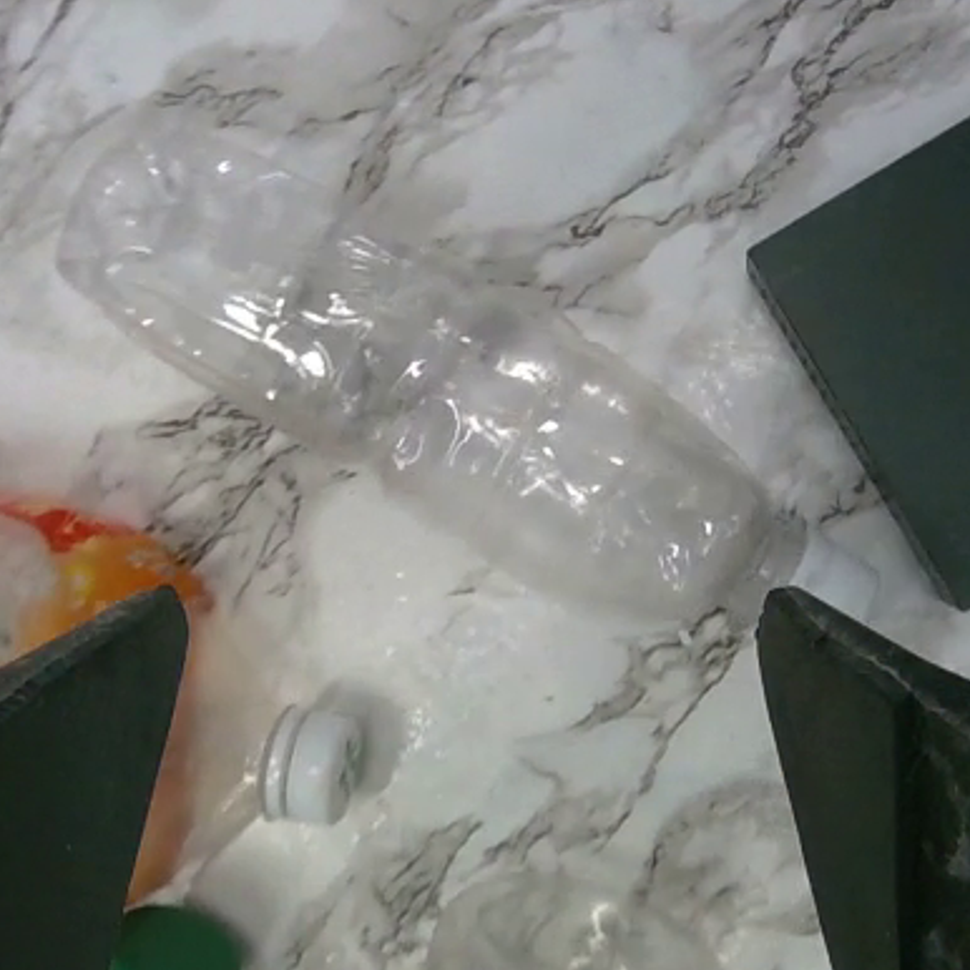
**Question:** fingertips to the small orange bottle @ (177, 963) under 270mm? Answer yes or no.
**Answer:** yes

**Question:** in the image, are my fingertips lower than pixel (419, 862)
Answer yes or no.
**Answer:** no

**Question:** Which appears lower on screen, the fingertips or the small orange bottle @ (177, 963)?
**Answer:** the small orange bottle @ (177, 963)

